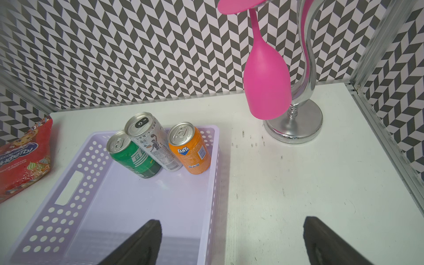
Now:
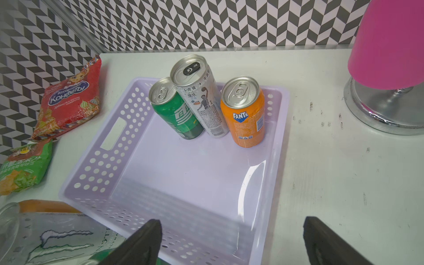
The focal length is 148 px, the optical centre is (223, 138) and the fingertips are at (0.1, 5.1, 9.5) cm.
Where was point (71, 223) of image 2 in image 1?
out of view
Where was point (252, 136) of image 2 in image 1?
[199, 164]
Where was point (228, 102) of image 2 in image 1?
[173, 142]
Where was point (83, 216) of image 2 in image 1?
out of view
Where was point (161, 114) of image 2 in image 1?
[119, 161]
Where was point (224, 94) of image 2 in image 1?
[170, 136]
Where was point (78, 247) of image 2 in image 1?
out of view
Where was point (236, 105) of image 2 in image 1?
[179, 143]
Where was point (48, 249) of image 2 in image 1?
out of view
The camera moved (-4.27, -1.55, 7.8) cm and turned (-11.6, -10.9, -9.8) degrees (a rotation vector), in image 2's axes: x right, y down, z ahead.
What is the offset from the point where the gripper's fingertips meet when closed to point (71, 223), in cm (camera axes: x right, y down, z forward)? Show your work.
Same point in image 1: out of view, so can't triangulate
Depth by eye ≈ 19.7 cm
Right of the camera ≈ -20.3 cm
Down from the camera ≈ 10.5 cm
Offset = (right, down, depth) - fingertips = (-20.3, 10.5, 19.7) - (0.1, 5.1, 9.5) = (-20.4, 5.4, 10.2) cm
Would closing now pinch that exact spot? no
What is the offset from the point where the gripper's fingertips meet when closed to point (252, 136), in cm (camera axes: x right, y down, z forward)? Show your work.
Same point in image 1: (199, 164)
Lens distortion: small
Corrected for the turn = (199, 164) rotated by (11.6, 10.9, 9.8) degrees = (226, 132)
Shift in x = 226 - 252 = -26 px
Pixels from centre = 226 - 223 = 3 px
Depth = (focal length · move right - pixels from centre · move ahead) / shift = (148 · (-4.27) - 3 · 7.8) / (-26) = (-631.96 - 23.4) / (-26) = -655.36 / (-26) = 25.2 cm
Right of the camera = (x - centre x) · depth / focal length = (252 - 223) · 25.2 / 148 = 4.9 cm
Down from the camera = (y - centre y) · depth / focal length = (136 - 138) · 25.2 / 148 = -0.3 cm
Offset = (right, down, depth) - fingertips = (4.9, -0.3, 25.2) - (0.1, 5.1, 9.5) = (4.8, -5.4, 15.7) cm
Would closing now pinch that exact spot? no
